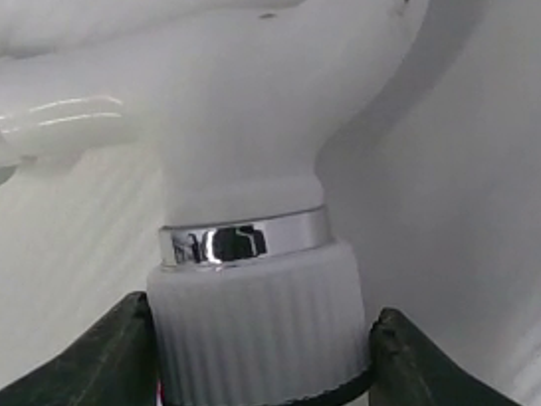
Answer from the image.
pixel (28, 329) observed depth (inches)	6.5
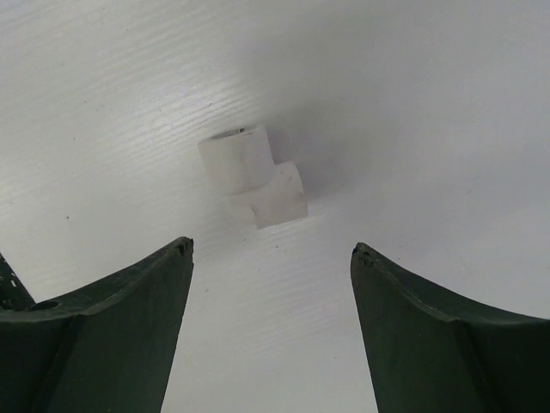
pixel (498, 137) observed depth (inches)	8.2
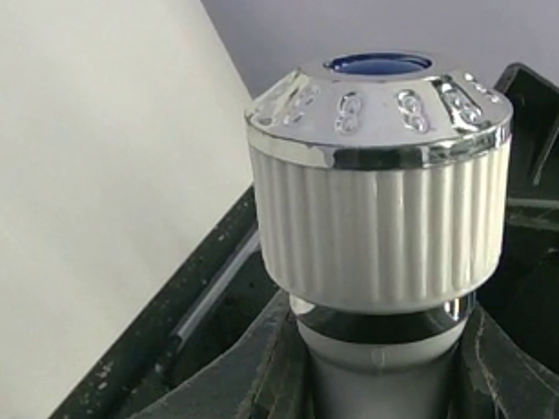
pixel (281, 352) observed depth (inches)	4.0
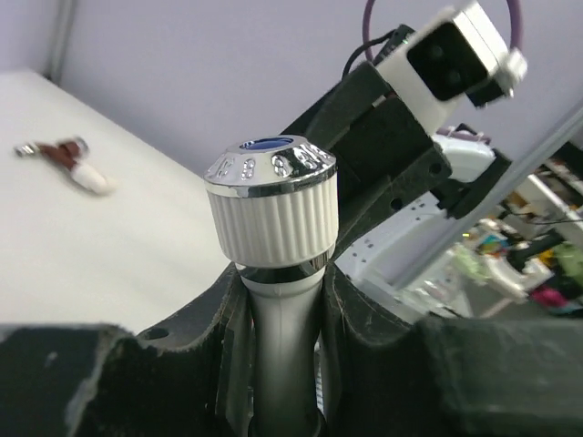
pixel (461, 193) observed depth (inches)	20.8
